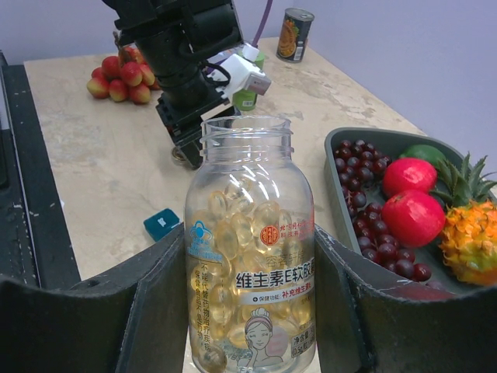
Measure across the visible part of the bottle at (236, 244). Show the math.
Real span ≈ 4.5 cm
Edges: (185, 246), (312, 243)
Apparent span = √((312 - 185)² + (246 - 243)²) = 127 px
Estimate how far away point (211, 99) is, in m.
0.403
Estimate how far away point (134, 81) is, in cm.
53.7
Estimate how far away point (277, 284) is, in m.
0.096
